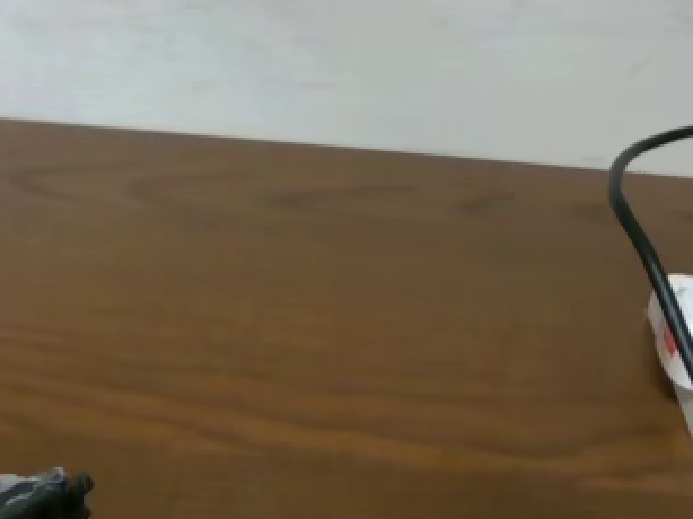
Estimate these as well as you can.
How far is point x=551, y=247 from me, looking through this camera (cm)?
Its depth is about 48.6 cm.
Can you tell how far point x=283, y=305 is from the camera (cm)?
Depth: 42.8 cm.
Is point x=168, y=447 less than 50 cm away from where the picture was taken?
yes
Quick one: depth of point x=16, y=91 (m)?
It's roughly 0.653 m from the lens.
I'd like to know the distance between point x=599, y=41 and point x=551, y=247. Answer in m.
0.188 m
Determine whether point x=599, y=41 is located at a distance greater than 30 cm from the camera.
yes
